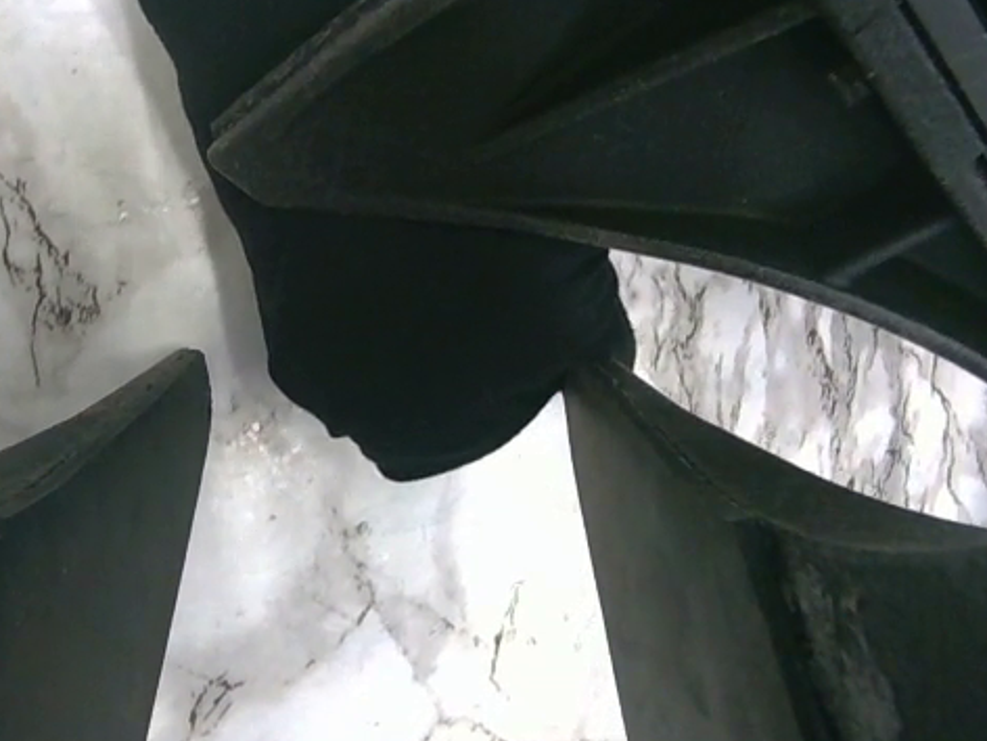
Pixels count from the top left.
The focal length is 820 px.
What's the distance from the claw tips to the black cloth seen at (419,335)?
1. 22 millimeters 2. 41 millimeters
1
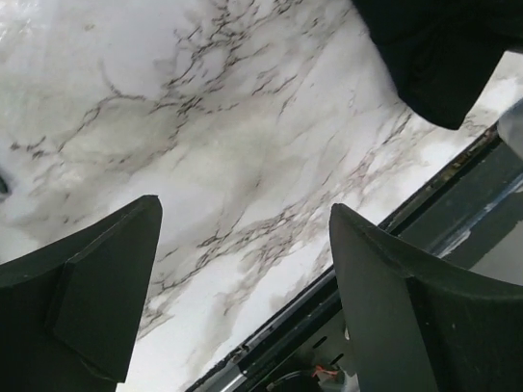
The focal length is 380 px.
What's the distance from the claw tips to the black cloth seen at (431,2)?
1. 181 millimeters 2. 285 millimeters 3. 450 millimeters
1
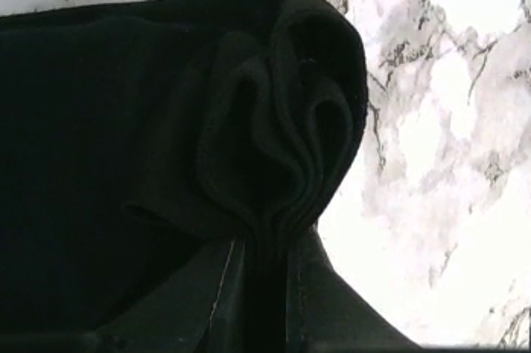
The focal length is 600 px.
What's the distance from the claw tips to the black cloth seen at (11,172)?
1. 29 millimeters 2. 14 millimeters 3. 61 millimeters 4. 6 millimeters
3
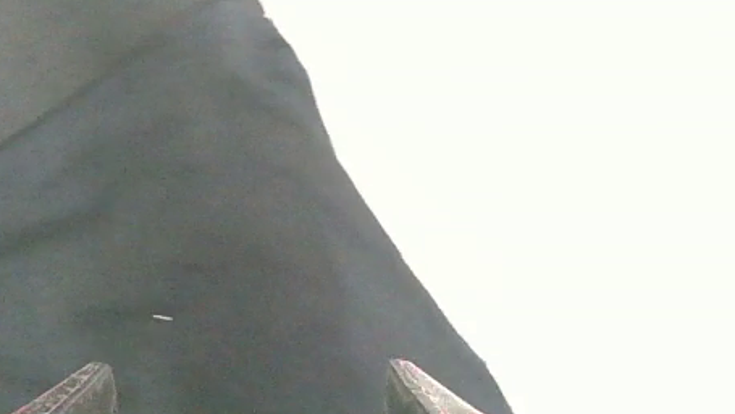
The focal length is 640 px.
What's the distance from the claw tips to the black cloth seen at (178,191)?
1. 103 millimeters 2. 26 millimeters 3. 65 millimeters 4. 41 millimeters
3
